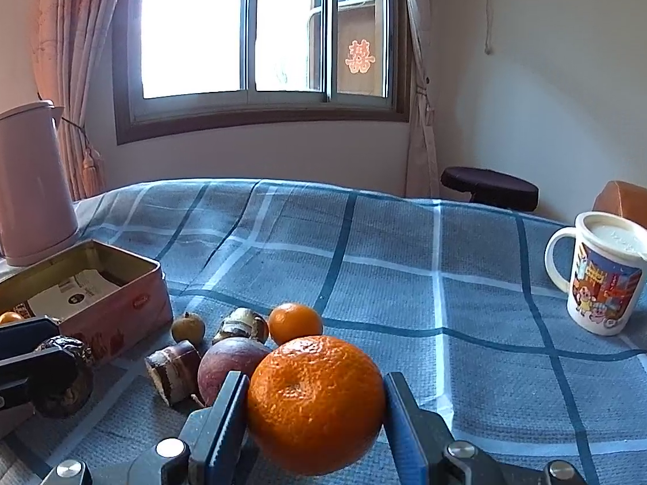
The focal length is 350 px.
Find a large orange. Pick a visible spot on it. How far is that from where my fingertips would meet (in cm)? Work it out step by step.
Where the fingertips would meet: pixel (315, 386), depth ≈ 12.9 cm
Large orange: pixel (316, 395), depth ≈ 9.7 cm
Ahead = object depth - fingertip depth = 9.7 - 12.9 = -3.2 cm
Right of the fingertips ≈ 0.0 cm
Down from the fingertips ≈ -0.6 cm
Straight-line distance = √(ahead² + right² + down²) = √((-3.2)² + 0.0² + (-0.6)²) = 3.3 cm
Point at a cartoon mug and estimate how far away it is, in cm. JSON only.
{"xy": [607, 301], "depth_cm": 23.6}
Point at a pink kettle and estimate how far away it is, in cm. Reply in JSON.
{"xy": [42, 228], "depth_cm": 38.8}
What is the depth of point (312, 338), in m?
0.118
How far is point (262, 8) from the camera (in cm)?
123.5
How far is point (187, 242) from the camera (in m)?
0.394
